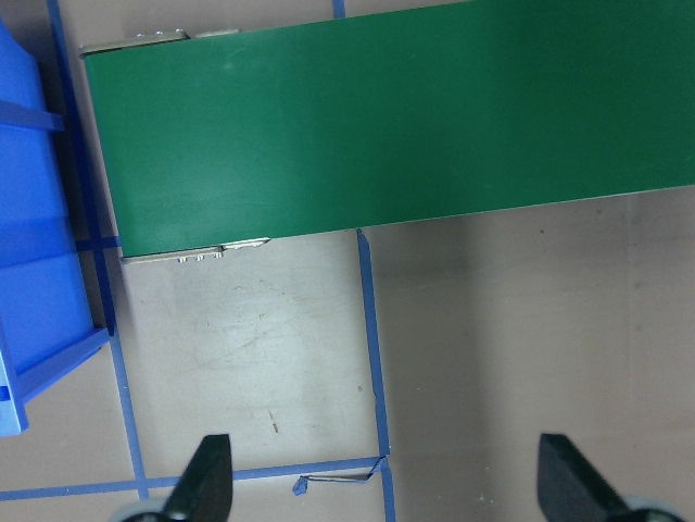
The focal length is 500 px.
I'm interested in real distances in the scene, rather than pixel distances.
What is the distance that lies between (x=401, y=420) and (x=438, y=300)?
0.395ft

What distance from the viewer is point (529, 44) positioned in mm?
364

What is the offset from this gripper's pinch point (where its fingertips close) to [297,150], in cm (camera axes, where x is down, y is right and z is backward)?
(-14.1, -5.2, -21.3)

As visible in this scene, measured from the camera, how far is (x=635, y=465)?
0.48m

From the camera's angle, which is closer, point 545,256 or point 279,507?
point 545,256

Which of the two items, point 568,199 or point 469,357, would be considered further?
point 469,357

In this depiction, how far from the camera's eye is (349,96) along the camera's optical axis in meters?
0.37

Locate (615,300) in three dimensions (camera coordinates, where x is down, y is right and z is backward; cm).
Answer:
(3.4, 24.2, -45.9)

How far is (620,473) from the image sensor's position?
1.596 ft

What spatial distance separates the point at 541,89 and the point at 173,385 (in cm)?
40.4

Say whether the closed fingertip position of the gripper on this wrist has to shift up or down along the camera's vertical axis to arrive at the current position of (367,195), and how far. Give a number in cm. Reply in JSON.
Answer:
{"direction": "up", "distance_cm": 10.8}

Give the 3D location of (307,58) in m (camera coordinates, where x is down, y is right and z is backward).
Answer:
(-0.148, -0.031, -0.363)

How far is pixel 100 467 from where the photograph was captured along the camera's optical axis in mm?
486

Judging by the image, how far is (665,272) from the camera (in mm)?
456

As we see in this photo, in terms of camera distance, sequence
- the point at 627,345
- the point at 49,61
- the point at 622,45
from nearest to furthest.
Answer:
the point at 622,45
the point at 49,61
the point at 627,345

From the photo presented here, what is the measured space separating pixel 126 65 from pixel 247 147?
0.10 m

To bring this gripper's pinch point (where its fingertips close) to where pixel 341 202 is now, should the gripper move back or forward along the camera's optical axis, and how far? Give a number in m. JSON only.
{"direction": "forward", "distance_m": 0.217}

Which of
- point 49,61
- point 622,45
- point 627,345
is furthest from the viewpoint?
point 627,345

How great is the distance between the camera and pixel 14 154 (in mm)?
377

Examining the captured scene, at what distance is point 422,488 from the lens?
489mm

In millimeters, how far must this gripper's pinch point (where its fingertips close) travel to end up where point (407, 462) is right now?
354

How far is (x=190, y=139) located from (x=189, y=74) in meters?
0.05

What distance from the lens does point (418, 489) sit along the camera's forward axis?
48.9cm

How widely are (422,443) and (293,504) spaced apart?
140 millimetres

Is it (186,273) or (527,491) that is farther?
(527,491)

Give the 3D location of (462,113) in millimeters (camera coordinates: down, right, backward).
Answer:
(-110, 82, -370)

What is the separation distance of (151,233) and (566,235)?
350 millimetres
